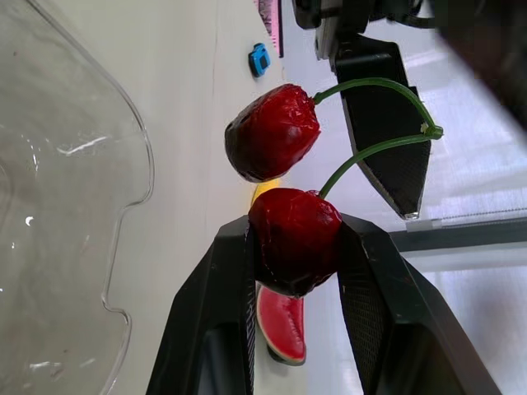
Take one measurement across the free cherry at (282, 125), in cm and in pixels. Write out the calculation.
True span ≈ 3.0 cm
Edges: (234, 168), (312, 99)
Apparent span = √((312 − 234)² + (168 − 99)²) = 104 px
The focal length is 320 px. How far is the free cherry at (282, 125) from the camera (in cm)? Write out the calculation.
Distance = focal length × true span ÷ apparent span = 320 × 3.0 ÷ 104 = 9.2 cm
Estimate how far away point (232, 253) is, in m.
0.074
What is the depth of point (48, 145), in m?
0.194
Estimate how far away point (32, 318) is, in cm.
16.9
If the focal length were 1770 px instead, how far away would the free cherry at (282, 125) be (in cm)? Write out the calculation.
Distance = focal length × true span ÷ apparent span = 1770 × 3.0 ÷ 104 = 51.1 cm
